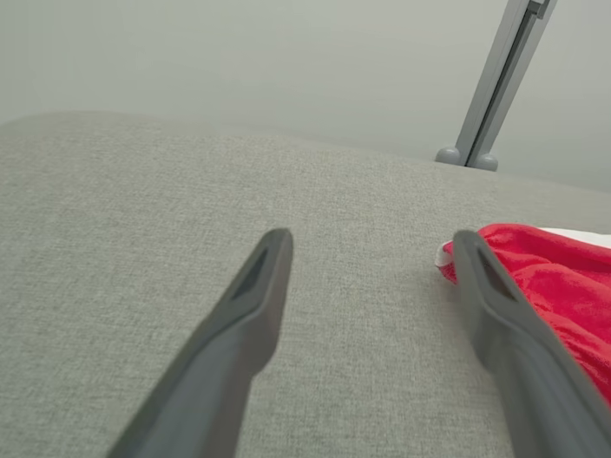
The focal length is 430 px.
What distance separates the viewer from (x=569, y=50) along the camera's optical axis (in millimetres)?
578

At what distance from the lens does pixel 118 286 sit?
9.77 inches

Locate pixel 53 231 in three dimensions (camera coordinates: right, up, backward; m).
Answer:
(-0.147, -0.001, -0.281)

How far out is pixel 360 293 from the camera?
251 millimetres

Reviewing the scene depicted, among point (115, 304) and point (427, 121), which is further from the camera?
point (427, 121)

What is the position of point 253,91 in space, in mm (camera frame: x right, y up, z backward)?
(-82, 222, -707)

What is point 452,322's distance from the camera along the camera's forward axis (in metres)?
0.236

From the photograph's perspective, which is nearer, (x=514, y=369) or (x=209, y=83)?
(x=514, y=369)

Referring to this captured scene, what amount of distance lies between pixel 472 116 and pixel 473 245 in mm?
653

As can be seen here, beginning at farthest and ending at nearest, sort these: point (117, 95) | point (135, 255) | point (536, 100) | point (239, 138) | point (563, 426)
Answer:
point (117, 95), point (536, 100), point (239, 138), point (135, 255), point (563, 426)

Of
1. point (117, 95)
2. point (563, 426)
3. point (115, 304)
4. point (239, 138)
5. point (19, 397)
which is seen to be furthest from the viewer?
point (117, 95)

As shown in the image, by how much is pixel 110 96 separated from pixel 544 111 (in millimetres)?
716

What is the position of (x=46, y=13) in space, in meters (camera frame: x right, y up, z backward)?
(-0.381, 0.321, -0.686)

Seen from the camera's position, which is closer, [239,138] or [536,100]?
[239,138]

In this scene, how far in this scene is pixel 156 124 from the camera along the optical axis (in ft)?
1.390

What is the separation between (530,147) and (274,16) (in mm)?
470

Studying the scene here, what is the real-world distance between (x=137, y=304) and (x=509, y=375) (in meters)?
0.208

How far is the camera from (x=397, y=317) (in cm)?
23.8

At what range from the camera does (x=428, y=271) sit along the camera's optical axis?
0.879 ft

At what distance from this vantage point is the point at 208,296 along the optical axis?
9.66 inches

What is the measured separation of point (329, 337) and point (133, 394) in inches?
3.55

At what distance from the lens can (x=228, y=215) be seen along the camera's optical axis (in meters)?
0.303

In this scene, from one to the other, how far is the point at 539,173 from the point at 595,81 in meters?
0.180
